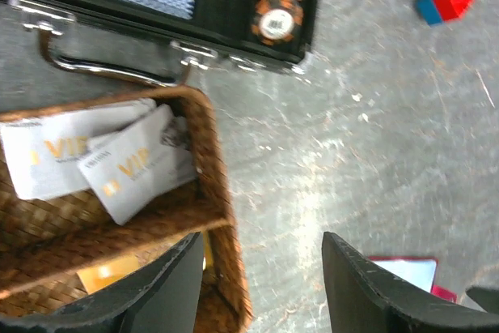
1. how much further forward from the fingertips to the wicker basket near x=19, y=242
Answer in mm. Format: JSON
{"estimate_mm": 56}
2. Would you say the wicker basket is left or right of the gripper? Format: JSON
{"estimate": "left"}
